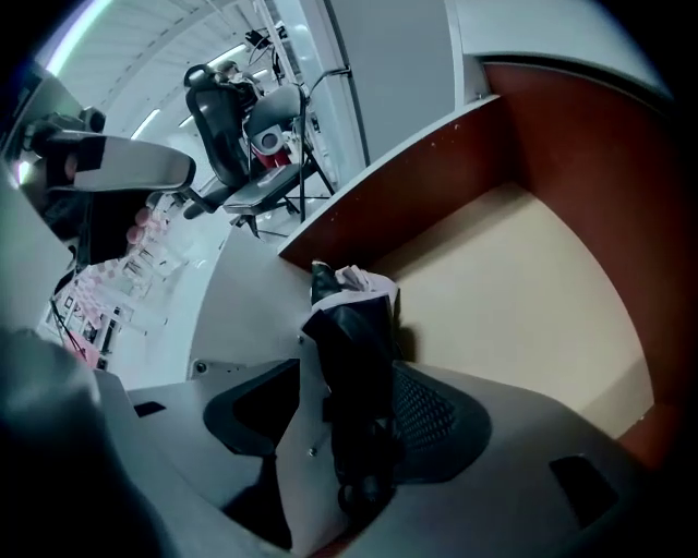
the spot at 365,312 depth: 5 inches
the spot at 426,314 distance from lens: 5 inches
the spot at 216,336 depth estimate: 4 inches
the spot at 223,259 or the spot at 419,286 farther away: The spot at 419,286
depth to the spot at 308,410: 4 inches
